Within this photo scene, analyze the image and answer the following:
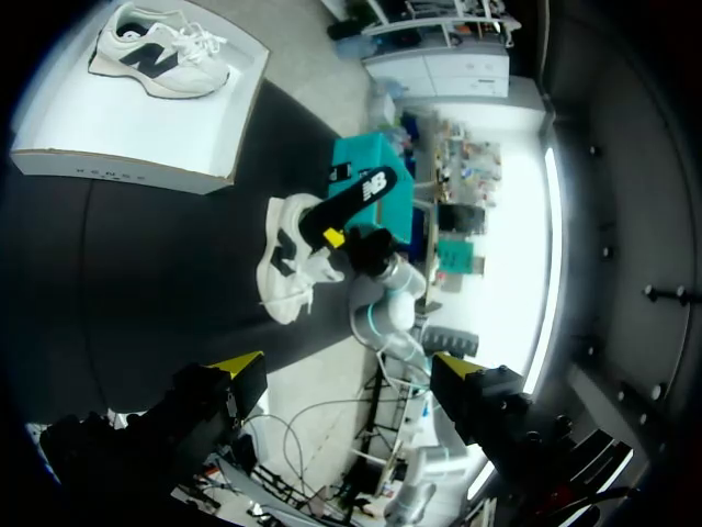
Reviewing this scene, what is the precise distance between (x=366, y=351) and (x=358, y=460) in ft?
8.976

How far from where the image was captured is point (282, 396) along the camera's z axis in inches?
62.67

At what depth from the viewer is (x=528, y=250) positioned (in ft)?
8.368

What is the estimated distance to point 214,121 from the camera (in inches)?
12.13

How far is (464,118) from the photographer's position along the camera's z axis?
8.941 feet

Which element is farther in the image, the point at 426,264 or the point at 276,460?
the point at 426,264

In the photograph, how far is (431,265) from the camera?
2.628 metres

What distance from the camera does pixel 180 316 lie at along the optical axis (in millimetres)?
313

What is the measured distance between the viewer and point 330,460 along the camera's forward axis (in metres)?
2.434

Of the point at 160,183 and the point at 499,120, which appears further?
the point at 499,120

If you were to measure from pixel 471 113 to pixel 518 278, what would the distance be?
252.2cm

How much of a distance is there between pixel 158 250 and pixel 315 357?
189.3 cm

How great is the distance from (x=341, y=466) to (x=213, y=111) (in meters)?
4.338

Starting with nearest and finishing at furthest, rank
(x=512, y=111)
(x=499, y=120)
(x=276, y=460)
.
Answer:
(x=276, y=460)
(x=512, y=111)
(x=499, y=120)

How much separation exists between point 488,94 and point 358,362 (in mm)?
4151

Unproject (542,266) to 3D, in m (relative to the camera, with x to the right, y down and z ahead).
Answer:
(2.696, -0.038, 2.449)

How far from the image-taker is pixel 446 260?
9.042 ft

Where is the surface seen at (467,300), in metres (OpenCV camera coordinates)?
(1.594, 0.429, 2.871)

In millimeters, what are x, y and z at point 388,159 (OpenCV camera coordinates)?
(132, -384, 745)

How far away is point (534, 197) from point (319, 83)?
3.193m

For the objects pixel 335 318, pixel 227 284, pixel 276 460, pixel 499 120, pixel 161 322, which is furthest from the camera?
pixel 499 120

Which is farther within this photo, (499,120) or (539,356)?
(499,120)

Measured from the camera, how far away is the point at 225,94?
1.005 feet
